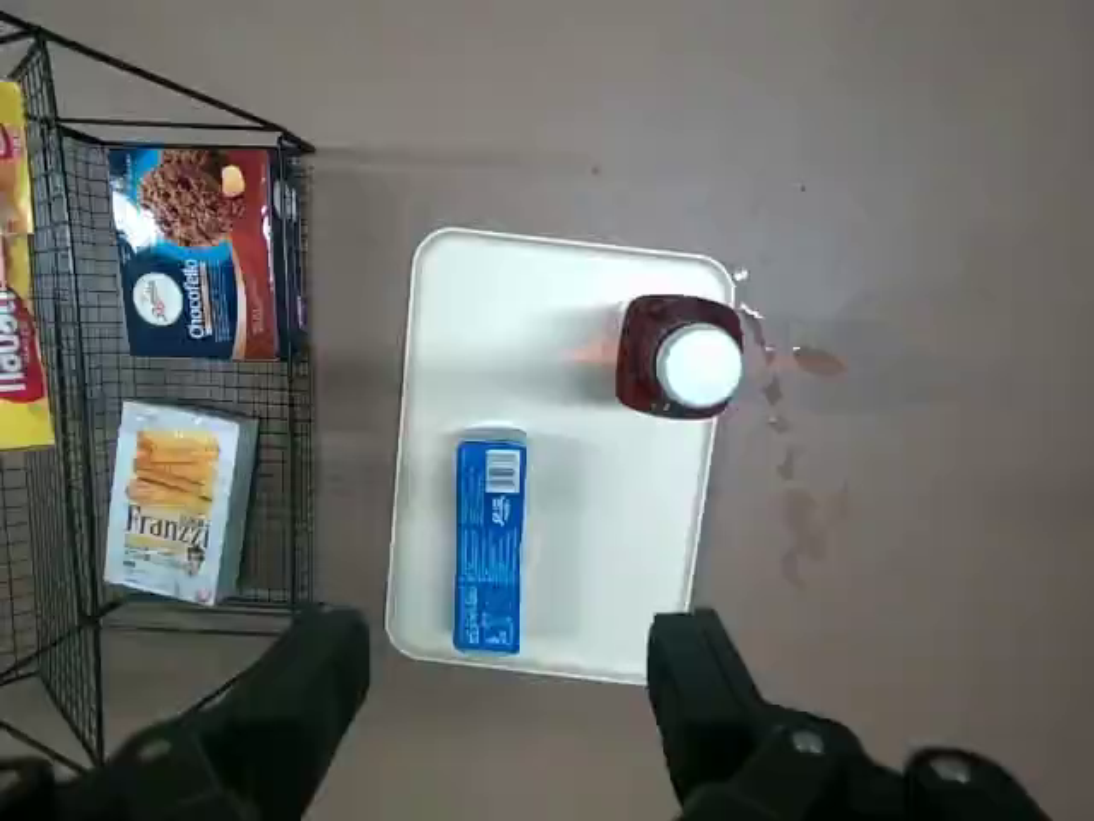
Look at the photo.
If a person has spotted the Franzzi pack, is looking leftward in the picture the right advice for finding the blue Oreo cookies? Answer: no
Would a person facing the camera need to reach to their right to get the brown chocolate cookie box @ x=205, y=259? Answer: yes
The arm nudges the blue Oreo cookies directly toward the Franzzi pack. In which image direction does the blue Oreo cookies move, right or left? Answer: left
